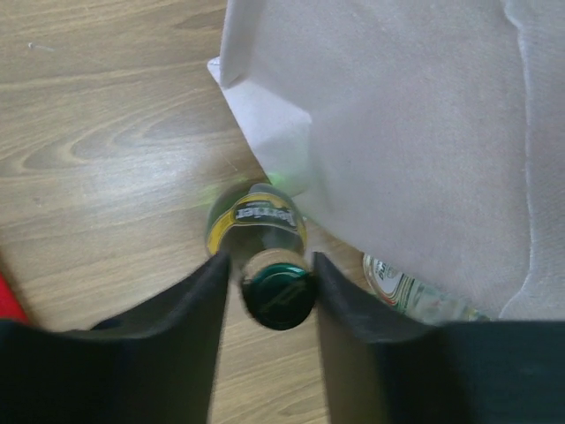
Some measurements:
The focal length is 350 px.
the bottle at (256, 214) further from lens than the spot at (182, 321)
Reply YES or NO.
YES

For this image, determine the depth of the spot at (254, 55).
The spot at (254, 55) lies at roughly 21.1 centimeters from the camera.

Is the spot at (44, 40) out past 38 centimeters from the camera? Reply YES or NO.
NO

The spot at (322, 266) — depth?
Seen from the camera, the spot at (322, 266) lies at a depth of 12.2 centimeters.

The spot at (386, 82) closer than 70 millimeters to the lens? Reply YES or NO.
NO

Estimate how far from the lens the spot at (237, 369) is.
The z-distance from the camera to the spot at (237, 369) is 32.0 centimeters.

